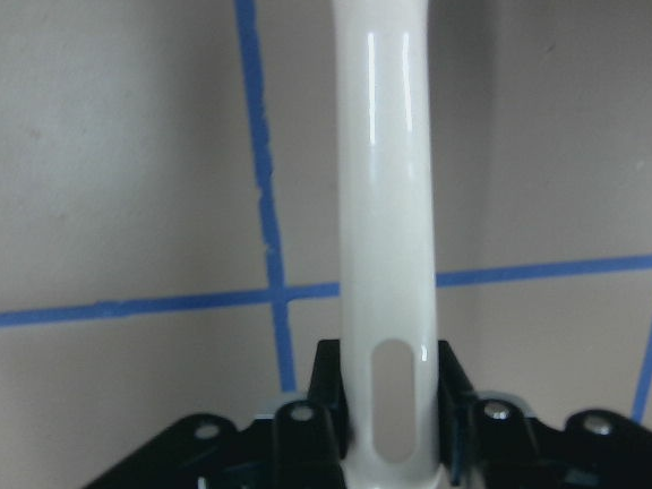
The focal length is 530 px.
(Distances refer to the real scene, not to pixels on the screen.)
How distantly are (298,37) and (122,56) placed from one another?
8.3 centimetres

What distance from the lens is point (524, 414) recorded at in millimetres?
109

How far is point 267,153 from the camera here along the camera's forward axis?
276 millimetres

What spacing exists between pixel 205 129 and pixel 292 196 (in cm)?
5.6

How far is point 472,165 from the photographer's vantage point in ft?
0.941

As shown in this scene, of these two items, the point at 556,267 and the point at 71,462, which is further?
the point at 71,462

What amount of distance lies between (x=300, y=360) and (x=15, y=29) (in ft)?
0.745

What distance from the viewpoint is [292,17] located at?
251 mm

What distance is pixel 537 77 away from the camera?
10.67 inches

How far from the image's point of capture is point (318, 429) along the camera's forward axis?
0.105 meters

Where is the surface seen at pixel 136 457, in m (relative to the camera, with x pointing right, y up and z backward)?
(-0.035, -0.039, -0.099)

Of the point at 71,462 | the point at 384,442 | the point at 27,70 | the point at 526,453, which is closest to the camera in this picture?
the point at 526,453

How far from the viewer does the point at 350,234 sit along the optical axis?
0.142 metres

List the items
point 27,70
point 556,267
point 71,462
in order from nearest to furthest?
point 27,70 → point 556,267 → point 71,462

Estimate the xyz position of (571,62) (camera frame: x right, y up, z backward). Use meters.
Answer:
(0.127, 0.094, -0.269)

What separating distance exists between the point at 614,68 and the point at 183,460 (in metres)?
0.281

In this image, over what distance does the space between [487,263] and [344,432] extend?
0.200 meters

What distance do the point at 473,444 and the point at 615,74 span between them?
0.246 m

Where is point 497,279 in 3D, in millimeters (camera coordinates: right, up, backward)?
(103, -21, -315)

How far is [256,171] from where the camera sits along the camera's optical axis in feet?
0.918

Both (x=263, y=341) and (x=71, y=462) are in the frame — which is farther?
(x=71, y=462)

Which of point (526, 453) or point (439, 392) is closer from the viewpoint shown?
point (526, 453)

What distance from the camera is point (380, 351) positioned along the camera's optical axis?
0.448 feet
